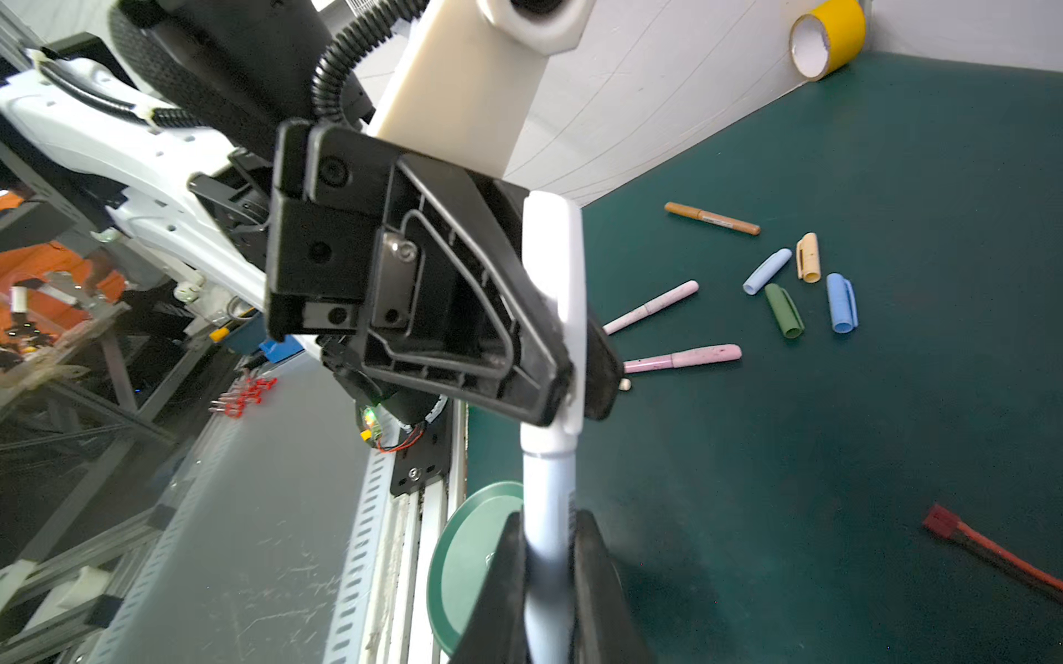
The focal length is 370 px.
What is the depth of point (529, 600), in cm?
7.8
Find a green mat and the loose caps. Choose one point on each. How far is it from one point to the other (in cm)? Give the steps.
Green mat: at (863, 459), depth: about 24.7 cm
Loose caps: at (783, 310), depth: about 33.2 cm
Difference in the image plane: about 9.5 cm
Depth difference = 33.2 - 24.7 = 8.5 cm
Total distance = sqrt(difference in the image plane^2 + depth difference^2) = sqrt(9.5^2 + 8.5^2) = 12.7 cm
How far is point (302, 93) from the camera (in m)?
0.150
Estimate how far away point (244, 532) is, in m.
0.472
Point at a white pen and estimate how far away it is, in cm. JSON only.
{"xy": [549, 499], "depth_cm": 7.8}
